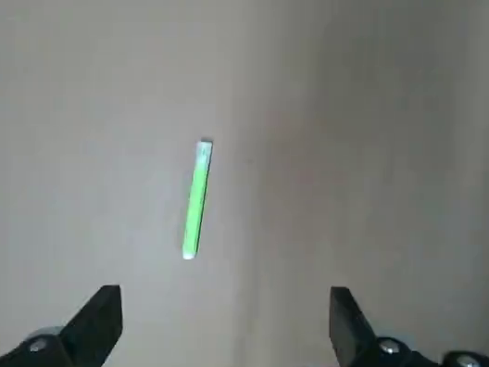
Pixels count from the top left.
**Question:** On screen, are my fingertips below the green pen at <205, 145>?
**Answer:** Yes.

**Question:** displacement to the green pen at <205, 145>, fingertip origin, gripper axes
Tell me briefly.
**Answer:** 0.041 m to the left, 0.054 m up and 0.241 m forward.

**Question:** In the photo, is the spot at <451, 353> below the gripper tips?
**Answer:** Yes.

